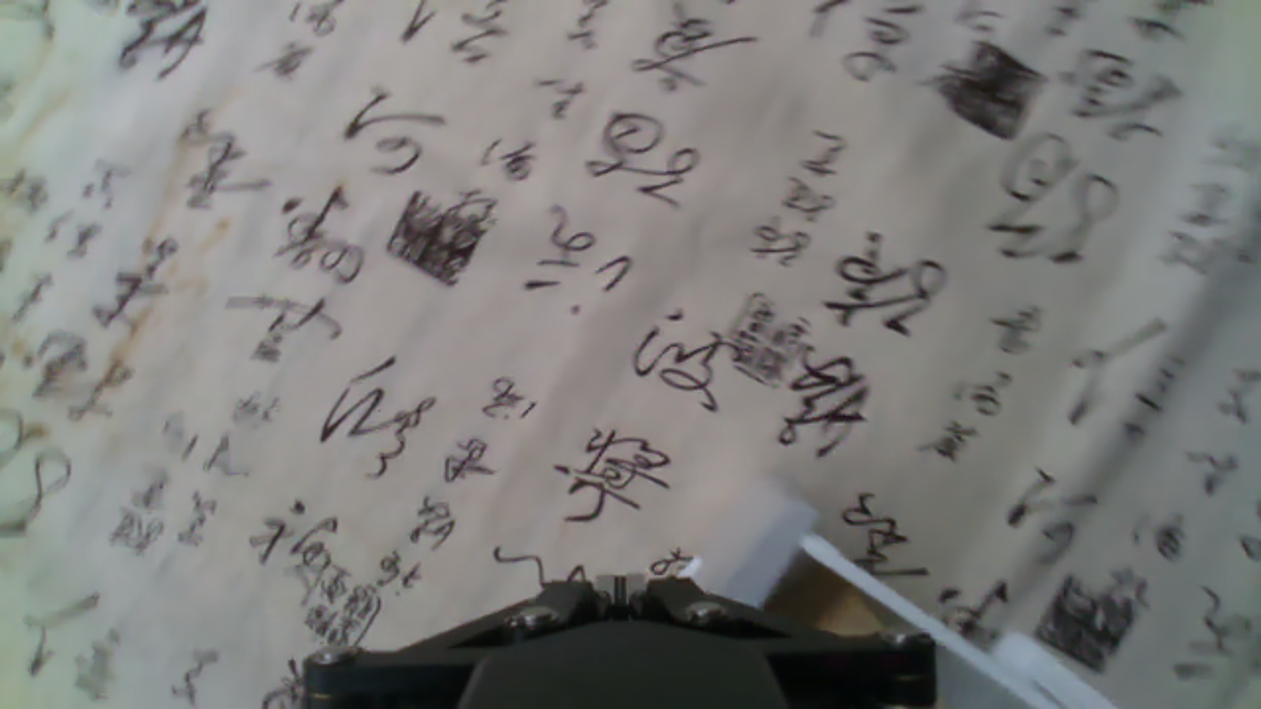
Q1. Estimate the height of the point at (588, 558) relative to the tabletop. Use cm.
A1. It's 0.0 cm up.

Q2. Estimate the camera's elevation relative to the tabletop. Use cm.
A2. The camera is at 35.9 cm.

